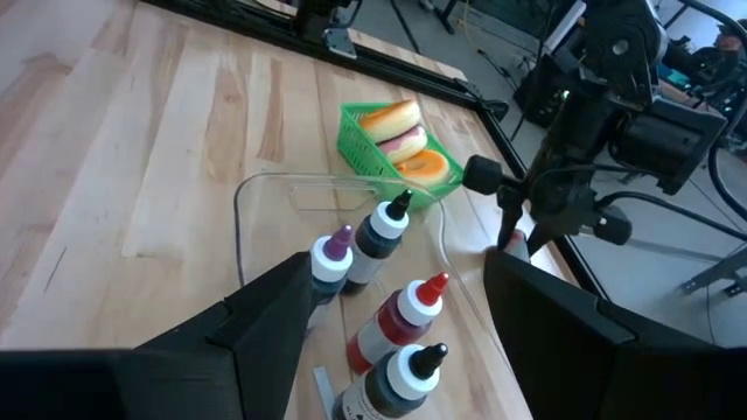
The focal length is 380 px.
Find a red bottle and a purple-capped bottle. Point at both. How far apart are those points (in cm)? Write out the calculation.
Red bottle: at (398, 326), depth ≈ 25.4 cm
Purple-capped bottle: at (330, 250), depth ≈ 23.7 cm
Offset in the image plane ≈ 6.8 cm
Depth offset = 25.4 - 23.7 = 1.7 cm
Distance = √(offset in the image plane² + depth offset²) = √(6.8² + 1.7²) = 7.0 cm
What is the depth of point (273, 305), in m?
0.074
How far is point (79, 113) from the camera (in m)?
0.356
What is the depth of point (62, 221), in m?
0.285
